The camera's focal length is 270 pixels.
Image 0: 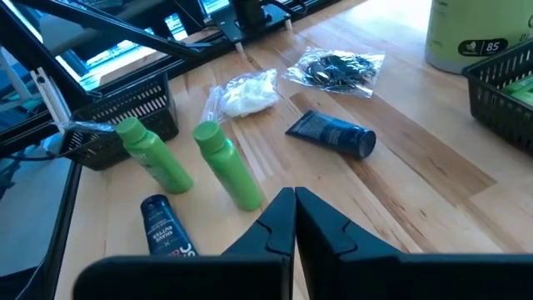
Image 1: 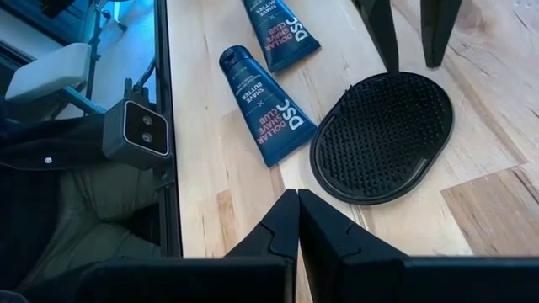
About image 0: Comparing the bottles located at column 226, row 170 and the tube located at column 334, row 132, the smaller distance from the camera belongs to the bottles.
